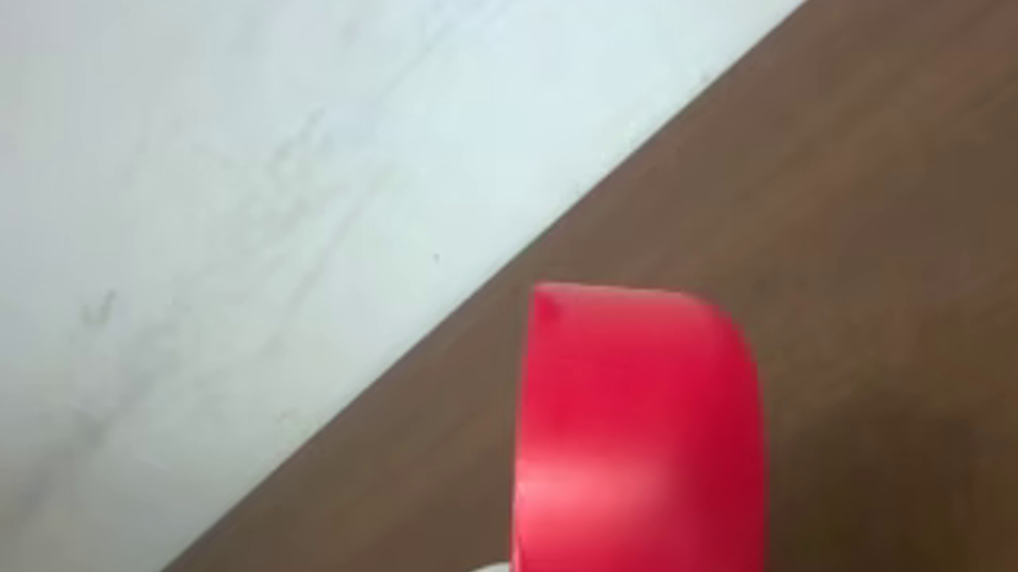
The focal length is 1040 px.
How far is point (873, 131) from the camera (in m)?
0.424
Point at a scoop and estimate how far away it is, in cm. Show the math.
Location: (637, 424)
Edges: (514, 524), (762, 539)
Apparent span = sqrt((762 - 514)^2 + (539 - 524)^2) = 248 px
Real span ≈ 2.3 cm
Distance = focal length * real span / apparent span = 1040 * 2.3 / 248 = 9.6 cm
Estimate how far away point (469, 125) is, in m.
0.577
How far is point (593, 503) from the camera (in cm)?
9.2
